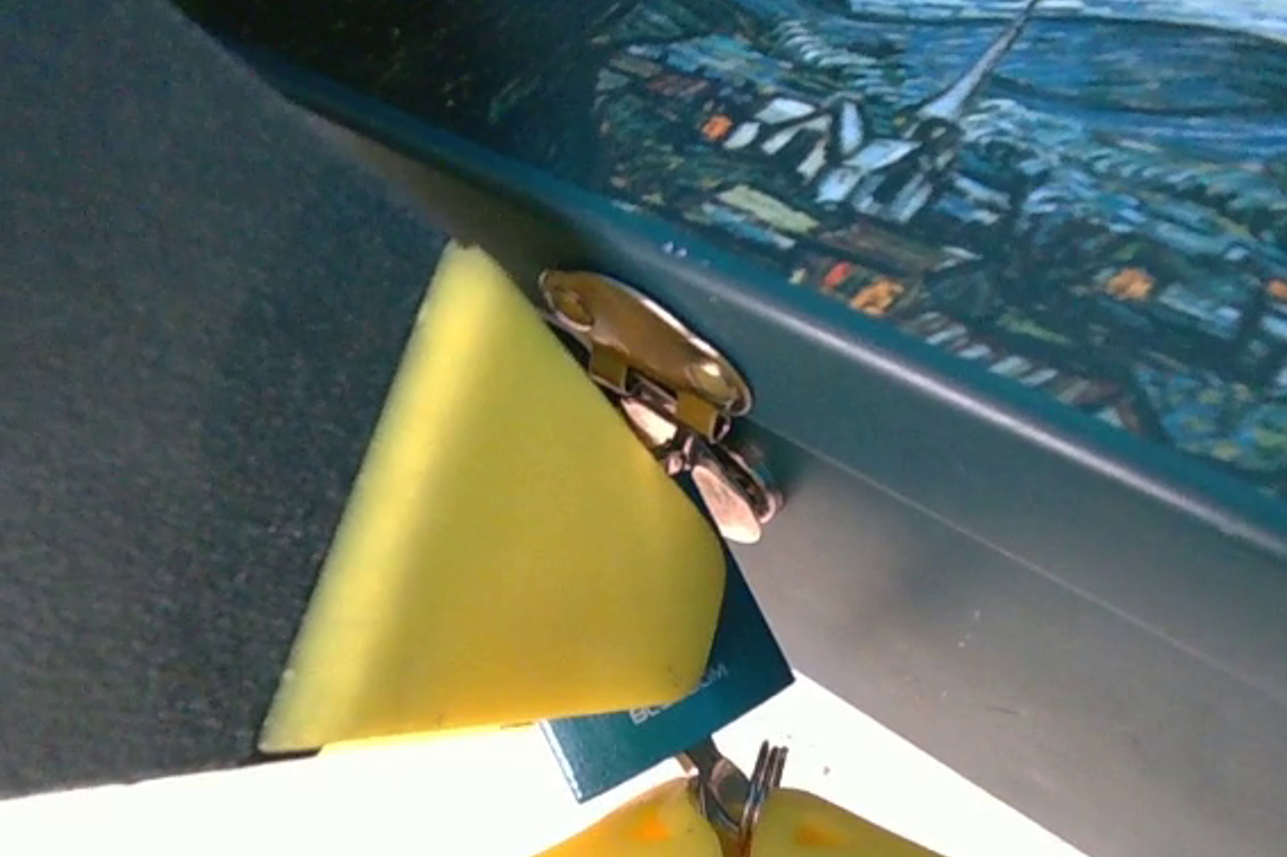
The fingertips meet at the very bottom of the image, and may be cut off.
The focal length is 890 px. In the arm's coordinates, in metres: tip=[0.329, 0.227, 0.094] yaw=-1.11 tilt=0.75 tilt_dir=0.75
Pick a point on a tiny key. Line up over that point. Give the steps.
Tiny key: pixel (733, 789)
Going straight down, the gripper lands at: (856, 789)
Gap right in the picture ≈ 0.001 m
Gap up in the picture ≈ 0.005 m
Picture right, in the arm's axes = (cos(yaw), sin(yaw)) = (cos(-1.11), sin(-1.11)) = (0.445, -0.896)
Picture up, in the arm's axes = (-sin(yaw), cos(yaw)) = (0.896, 0.445)
Move = gap right × picture right + gap up × picture up = 0.001 × (0.445, -0.896) + 0.005 × (0.896, 0.445) = (0.005, 0.001) m
Goal = tip + move = (0.329, 0.227) + (0.005, 0.001) = (0.334, 0.228) m
Distance to move = √(0.005² + 0.001²) = 0.005 m
Lined up before the move (within 0.02 m)? 0.005 < 0.02, so yes
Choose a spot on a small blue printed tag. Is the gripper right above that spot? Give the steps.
Small blue printed tag: pixel (671, 712)
Going straight down, the gripper lands at: (856, 789)
Gap right in the picture ≈ -0.004 m
Gap up in the picture ≈ 0.012 m
Picture right, in the arm's axes = (cos(yaw), sin(yaw)) = (cos(-1.11), sin(-1.11)) = (0.445, -0.896)
Picture up, in the arm's axes = (-sin(yaw), cos(yaw)) = (0.896, 0.445)
Move = gap right × picture right + gap up × picture up = -0.004 × (0.445, -0.896) + 0.012 × (0.896, 0.445) = (0.009, 0.009) m
Goal = tip + move = (0.329, 0.227) + (0.009, 0.009) = (0.338, 0.236) m
Distance to move = √(0.009² + 0.009²) = 0.013 m
Lined up (within 0.02 m)? 0.013 < 0.02, so yes
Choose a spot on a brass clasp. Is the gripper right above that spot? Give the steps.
Brass clasp: pixel (649, 364)
Going straight down, the gripper lands at: (856, 789)
Gap right in the picture ≈ -0.002 m
Gap up in the picture ≈ 0.043 m
Picture right, in the arm's axes = (cos(yaw), sin(yaw)) = (cos(-1.11), sin(-1.11)) = (0.445, -0.896)
Picture up, in the arm's axes = (-sin(yaw), cos(yaw)) = (0.896, 0.445)
Move = gap right × picture right + gap up × picture up = -0.002 × (0.445, -0.896) + 0.043 × (0.896, 0.445) = (0.038, 0.021) m
Goal = tip + move = (0.329, 0.227) + (0.038, 0.021) = (0.367, 0.248) m
Distance to move = √(0.038² + 0.021²) = 0.043 m
Lined up (within 0.02 m)? 0.043 ≥ 0.02, so no
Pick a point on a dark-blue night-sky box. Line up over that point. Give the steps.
Dark-blue night-sky box: pixel (1069, 405)
Going straight down, the gripper lands at: (856, 789)
Gap right in the picture ≈ 0.033 m
Gap up in the picture ≈ 0.031 m
Picture right, in the arm's axes = (cos(yaw), sin(yaw)) = (cos(-1.11), sin(-1.11)) = (0.445, -0.896)
Picture up, in the arm's axes = (-sin(yaw), cos(yaw)) = (0.896, 0.445)
Move = gap right × picture right + gap up × picture up = 0.033 × (0.445, -0.896) + 0.031 × (0.896, 0.445) = (0.042, -0.016) m
Goal = tip + move = (0.329, 0.227) + (0.042, -0.016) = (0.371, 0.211) m
Distance to move = √(0.042² + (-0.016)²) = 0.045 m
Lined up before the move (within 0.02 m)? 0.045 ≥ 0.02, so no
